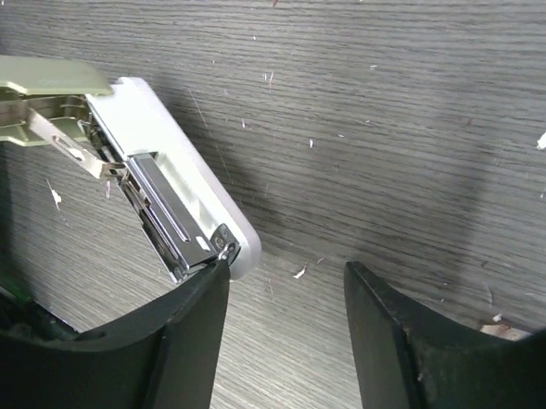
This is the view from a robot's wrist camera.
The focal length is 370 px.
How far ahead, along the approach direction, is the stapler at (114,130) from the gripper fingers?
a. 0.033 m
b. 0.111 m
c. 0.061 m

a.

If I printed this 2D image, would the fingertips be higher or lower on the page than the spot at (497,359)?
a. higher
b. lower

a.

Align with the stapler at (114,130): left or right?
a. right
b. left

b.

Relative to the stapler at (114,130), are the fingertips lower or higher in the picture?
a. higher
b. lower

b.

